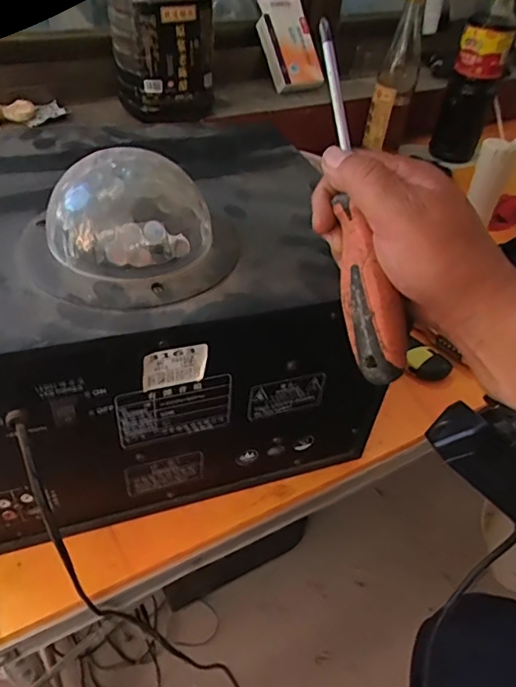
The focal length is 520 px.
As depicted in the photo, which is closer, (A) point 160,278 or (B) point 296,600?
(A) point 160,278

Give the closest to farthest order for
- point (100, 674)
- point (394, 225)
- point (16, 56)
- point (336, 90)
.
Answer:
point (394, 225)
point (336, 90)
point (16, 56)
point (100, 674)

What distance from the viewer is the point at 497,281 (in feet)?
0.872

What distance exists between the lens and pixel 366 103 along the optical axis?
842 millimetres

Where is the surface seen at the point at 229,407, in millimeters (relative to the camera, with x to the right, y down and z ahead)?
(-19, 43, 352)

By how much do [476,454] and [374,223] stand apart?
0.132m

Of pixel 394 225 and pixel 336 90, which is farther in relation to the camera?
pixel 336 90

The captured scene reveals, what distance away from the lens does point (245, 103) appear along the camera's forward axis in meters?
0.778

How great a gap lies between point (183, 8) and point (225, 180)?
336 millimetres

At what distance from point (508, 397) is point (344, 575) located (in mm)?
718

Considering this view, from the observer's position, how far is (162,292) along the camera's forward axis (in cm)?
29.8

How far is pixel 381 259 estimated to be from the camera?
11.08 inches

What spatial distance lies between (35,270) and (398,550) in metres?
0.828

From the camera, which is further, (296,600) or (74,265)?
(296,600)

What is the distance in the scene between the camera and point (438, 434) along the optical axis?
0.283 metres

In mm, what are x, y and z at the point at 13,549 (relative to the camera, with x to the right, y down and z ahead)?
(-176, 148, 377)

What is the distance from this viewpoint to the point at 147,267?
11.88 inches

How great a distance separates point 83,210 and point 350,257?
0.150m

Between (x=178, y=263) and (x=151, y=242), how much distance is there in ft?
0.070

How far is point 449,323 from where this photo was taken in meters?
0.287

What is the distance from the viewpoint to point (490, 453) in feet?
0.892

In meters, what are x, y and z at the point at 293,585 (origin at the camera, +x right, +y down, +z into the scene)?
(0.060, 0.406, 0.880)

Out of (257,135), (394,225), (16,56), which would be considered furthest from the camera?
(16,56)
